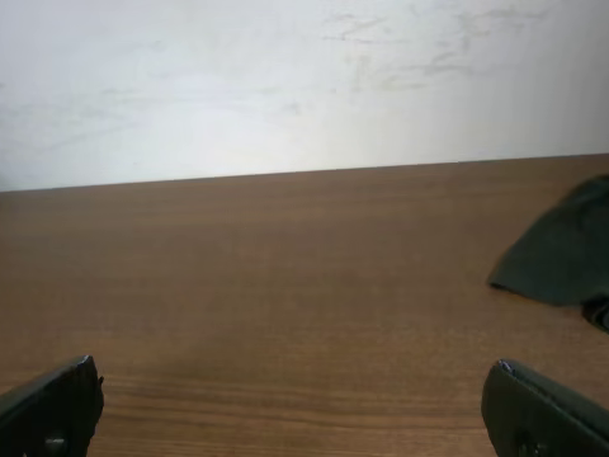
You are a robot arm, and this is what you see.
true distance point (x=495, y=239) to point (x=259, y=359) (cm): 27
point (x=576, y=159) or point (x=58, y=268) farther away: point (x=576, y=159)
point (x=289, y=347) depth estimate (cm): 33
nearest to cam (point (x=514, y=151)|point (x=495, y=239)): point (x=495, y=239)
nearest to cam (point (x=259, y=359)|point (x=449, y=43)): point (x=259, y=359)
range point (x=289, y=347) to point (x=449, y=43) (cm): 44
